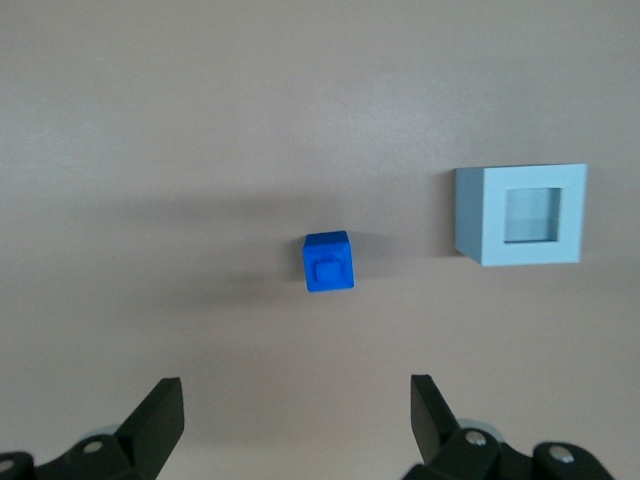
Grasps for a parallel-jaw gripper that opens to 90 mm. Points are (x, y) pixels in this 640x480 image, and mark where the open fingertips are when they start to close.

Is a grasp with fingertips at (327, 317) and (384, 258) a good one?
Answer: No

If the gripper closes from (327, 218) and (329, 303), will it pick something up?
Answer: Yes

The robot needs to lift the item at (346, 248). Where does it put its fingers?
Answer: [[295, 265], [361, 257]]

